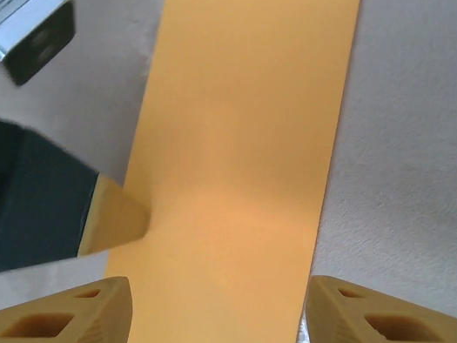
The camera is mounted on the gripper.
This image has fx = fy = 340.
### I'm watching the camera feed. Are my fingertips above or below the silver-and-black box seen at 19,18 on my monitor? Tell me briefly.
The fingertips appear below the silver-and-black box seen at 19,18 in the picture.

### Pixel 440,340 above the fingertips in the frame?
No.

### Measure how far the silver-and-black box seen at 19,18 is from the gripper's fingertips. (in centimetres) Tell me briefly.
From the fingertips, the distance to the silver-and-black box seen at 19,18 comes to 13.5 cm.

